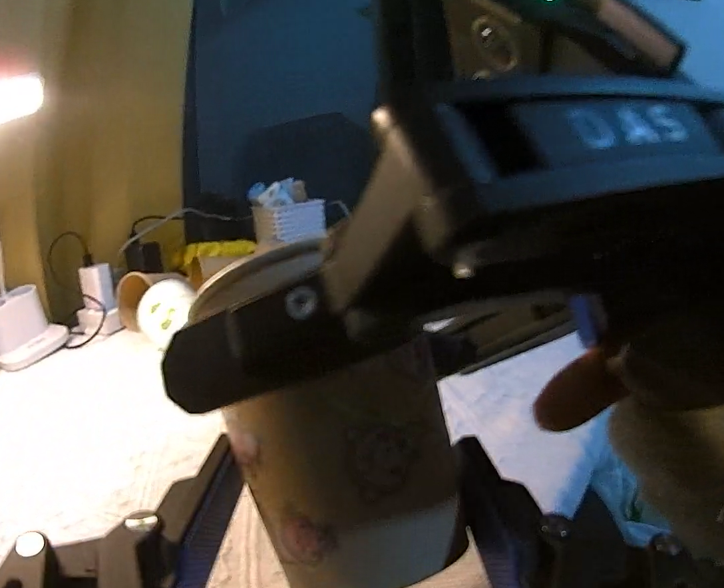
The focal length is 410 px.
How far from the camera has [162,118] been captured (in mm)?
508

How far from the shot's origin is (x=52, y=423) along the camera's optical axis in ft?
0.800

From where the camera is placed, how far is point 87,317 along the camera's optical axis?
17.49 inches

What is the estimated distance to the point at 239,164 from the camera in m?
0.760

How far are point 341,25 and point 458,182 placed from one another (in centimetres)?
135.8

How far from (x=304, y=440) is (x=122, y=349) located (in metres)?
0.398

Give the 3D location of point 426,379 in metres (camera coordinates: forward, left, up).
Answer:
(0.097, -0.016, -0.021)

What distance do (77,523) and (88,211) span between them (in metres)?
0.460

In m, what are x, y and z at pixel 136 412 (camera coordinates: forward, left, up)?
(0.271, 0.175, -0.088)

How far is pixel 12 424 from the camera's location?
0.770 feet

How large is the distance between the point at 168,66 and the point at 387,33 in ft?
3.267

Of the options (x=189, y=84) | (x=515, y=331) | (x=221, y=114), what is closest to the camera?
(x=515, y=331)

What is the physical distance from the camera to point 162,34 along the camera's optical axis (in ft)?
1.487

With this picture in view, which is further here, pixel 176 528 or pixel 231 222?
pixel 231 222

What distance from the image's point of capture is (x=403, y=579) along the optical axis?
7.8cm

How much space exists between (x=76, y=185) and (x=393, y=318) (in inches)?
22.80

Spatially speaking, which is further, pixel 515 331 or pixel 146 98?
pixel 146 98

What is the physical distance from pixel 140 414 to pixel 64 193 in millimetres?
376

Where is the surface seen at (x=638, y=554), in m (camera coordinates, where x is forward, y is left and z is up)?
(0.060, -0.062, -0.054)

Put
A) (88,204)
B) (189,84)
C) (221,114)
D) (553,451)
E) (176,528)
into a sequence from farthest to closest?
(221,114) > (189,84) > (88,204) > (553,451) > (176,528)

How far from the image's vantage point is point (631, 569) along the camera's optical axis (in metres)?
0.057

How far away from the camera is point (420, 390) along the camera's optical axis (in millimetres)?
94

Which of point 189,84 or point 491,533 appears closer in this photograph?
point 491,533
